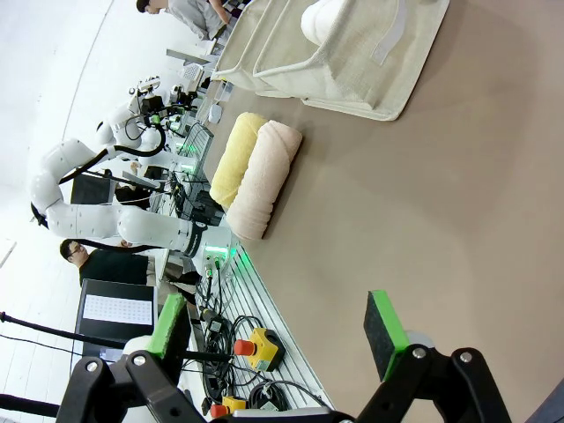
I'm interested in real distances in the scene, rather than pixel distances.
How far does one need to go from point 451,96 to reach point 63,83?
489.1 cm

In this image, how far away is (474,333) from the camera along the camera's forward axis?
0.22 metres

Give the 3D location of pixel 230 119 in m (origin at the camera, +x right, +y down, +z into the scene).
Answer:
(-0.177, -0.333, 1.038)

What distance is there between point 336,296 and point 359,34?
30.7cm

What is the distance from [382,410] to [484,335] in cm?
19.1

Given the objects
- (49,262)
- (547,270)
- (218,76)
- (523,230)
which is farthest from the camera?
(49,262)

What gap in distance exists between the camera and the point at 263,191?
537 mm

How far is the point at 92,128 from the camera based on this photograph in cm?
390.9

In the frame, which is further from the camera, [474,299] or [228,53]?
[228,53]

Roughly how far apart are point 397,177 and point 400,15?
0.19 metres

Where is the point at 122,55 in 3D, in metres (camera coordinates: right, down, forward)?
(-2.215, -2.240, 3.635)

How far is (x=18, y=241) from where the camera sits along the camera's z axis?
116.74 inches

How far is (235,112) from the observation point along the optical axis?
39.61 inches

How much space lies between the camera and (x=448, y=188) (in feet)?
0.92

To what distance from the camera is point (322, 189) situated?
46.7cm

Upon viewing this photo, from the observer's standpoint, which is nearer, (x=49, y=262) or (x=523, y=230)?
(x=523, y=230)

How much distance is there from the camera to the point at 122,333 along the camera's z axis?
1.12 m

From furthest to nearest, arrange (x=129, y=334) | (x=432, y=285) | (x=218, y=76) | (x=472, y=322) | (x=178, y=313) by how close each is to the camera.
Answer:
(x=129, y=334) > (x=218, y=76) > (x=432, y=285) > (x=472, y=322) > (x=178, y=313)

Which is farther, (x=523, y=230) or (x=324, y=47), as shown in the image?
(x=324, y=47)

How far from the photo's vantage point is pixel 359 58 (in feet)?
1.03

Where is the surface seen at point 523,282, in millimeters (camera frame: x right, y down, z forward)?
(187, 50, 194)

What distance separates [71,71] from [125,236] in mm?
4113
